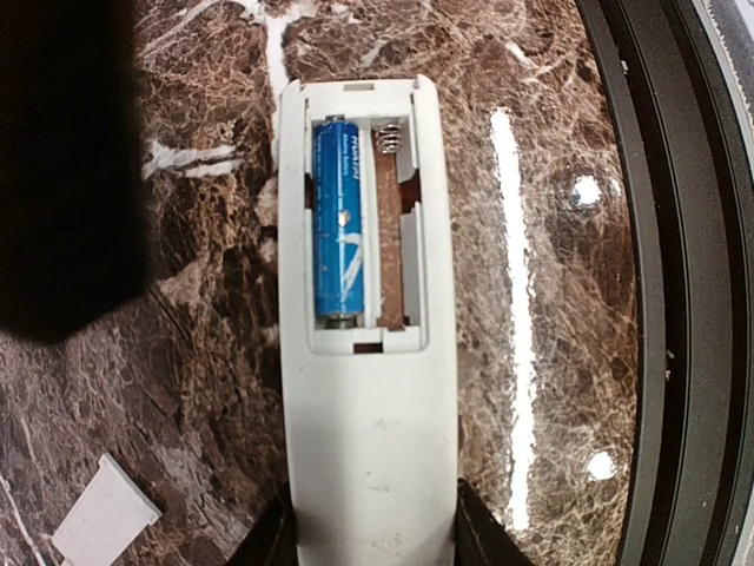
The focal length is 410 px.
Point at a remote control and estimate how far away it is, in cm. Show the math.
Pixel: (369, 401)
Endpoints: (280, 326), (455, 319)
Size in pixels = sqrt((455 - 280)**2 + (326 - 319)**2) = 175 px
Real size ~ 3.5 cm
Distance from the camera = focal length * real size / size in pixels = 410 * 3.5 / 175 = 8.2 cm
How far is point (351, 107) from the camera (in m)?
0.083
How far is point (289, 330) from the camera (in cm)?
8.0
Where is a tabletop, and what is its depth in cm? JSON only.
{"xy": [566, 295], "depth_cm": 9.6}
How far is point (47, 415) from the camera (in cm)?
10.7
